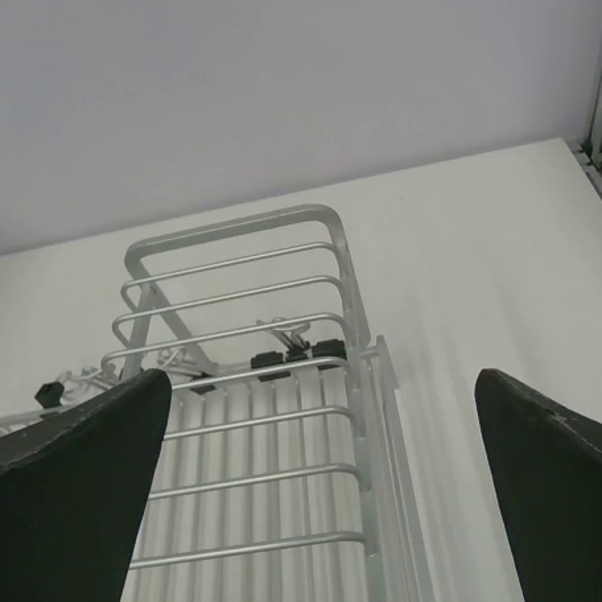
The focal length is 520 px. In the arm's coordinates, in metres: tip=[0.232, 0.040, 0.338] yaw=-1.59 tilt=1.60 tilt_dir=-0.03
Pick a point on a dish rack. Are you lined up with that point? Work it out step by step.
Dish rack: at (279, 515)
Going straight down, the gripper lands at: (381, 523)
Gap right in the picture ≈ -0.115 m
Gap up in the picture ≈ 0.083 m
Picture right, in the arm's axes = (cos(yaw), sin(yaw)) = (cos(-1.59), sin(-1.59)) = (-0.019, -1.000)
Picture up, in the arm's axes = (-sin(yaw), cos(yaw)) = (1.000, -0.019)
Move = gap right · picture right + gap up · picture up = -0.115 · (-0.019, -1.000) + 0.083 · (1.000, -0.019) = (0.085, 0.113) m
Goal = tip + move = (0.232, 0.040) + (0.085, 0.113) = (0.317, 0.153) m
Length of the move = √(0.085² + 0.113²) = 0.141 m
Lined up (within 0.02 m)? 0.141 ≥ 0.02, so no
